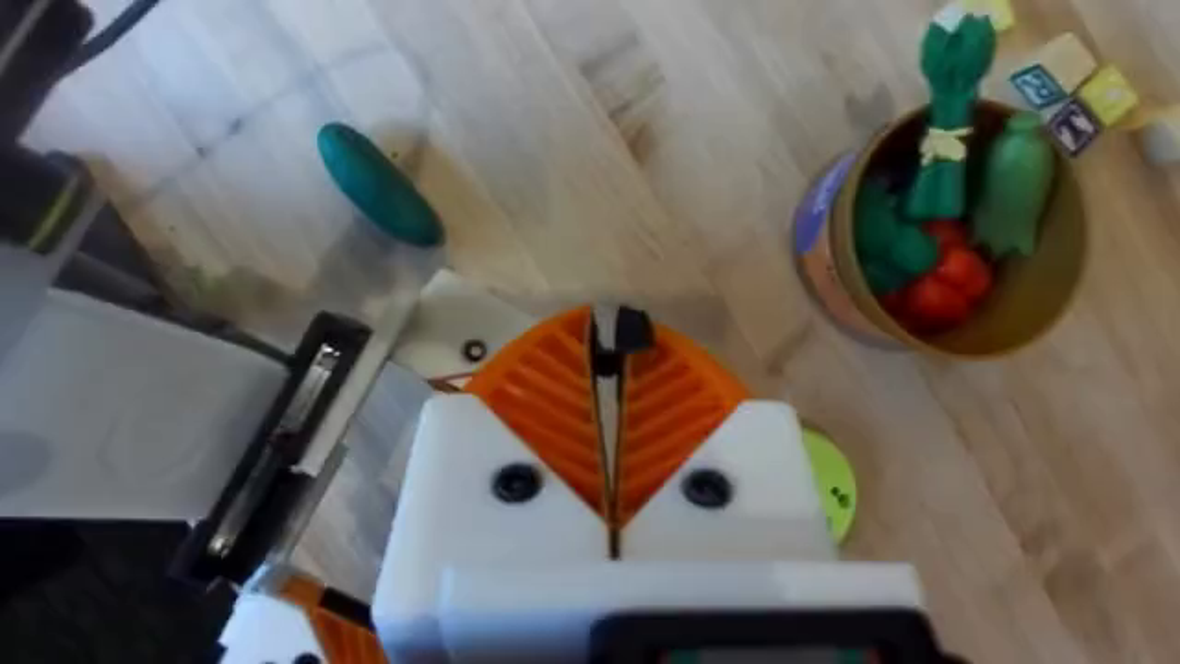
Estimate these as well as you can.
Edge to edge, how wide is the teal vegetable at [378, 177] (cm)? 3.5 cm
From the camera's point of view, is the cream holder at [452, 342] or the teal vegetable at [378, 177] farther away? The teal vegetable
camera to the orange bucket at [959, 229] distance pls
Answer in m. 0.405 m
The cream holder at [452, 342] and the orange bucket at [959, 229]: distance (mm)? 318 mm
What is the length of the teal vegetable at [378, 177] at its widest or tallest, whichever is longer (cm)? 9.4 cm
